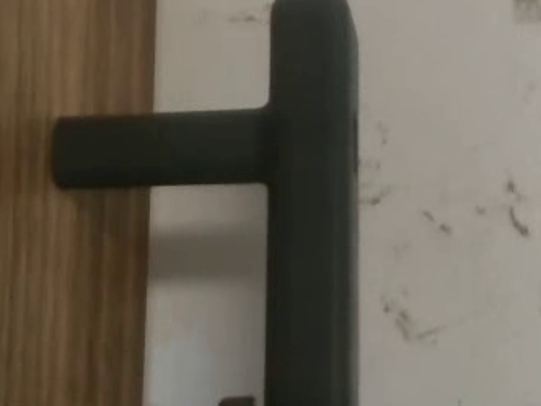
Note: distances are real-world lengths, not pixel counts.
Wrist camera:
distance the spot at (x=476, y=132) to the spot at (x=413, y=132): 0.6 inches
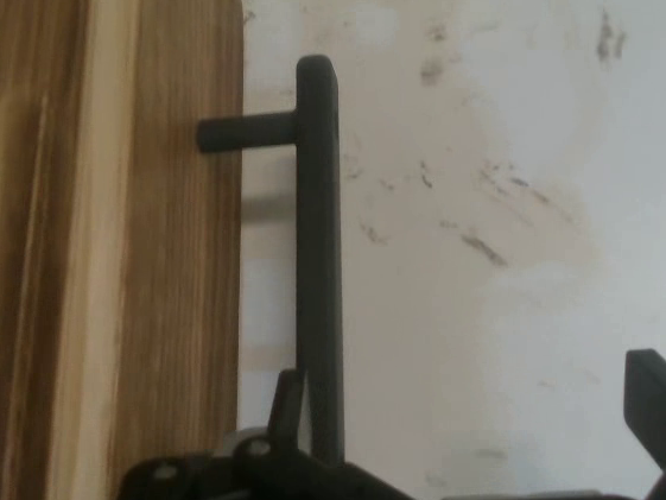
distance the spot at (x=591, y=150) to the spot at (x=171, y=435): 8.5 inches
